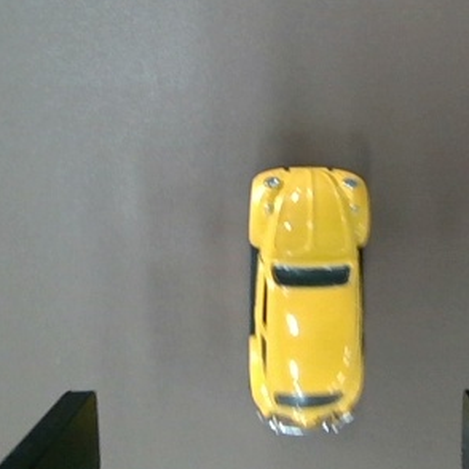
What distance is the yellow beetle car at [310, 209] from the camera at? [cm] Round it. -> 23 centimetres
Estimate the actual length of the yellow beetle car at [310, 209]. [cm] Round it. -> 10 centimetres
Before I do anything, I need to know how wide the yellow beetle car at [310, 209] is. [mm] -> 42 millimetres
